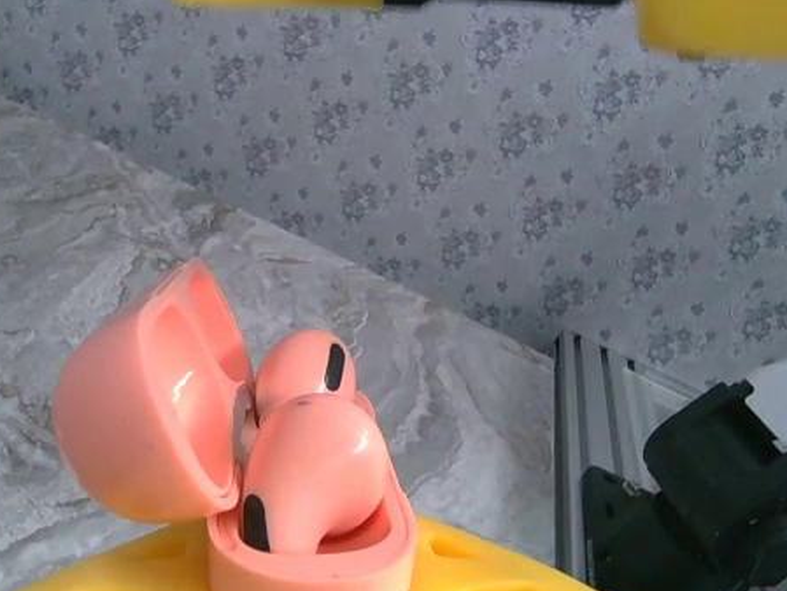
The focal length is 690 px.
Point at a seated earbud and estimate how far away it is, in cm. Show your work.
Location: (316, 472)
Opposite edges: (297, 553), (336, 397)
Apparent size = sqrt((336 - 297)^2 + (553 - 397)^2) = 161 px
Actual size: about 1.6 cm
Depth = focal length * actual size / apparent size = 690 * 1.6 / 161 = 6.9 cm
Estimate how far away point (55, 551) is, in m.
0.341
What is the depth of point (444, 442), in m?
0.507
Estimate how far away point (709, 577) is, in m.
0.394
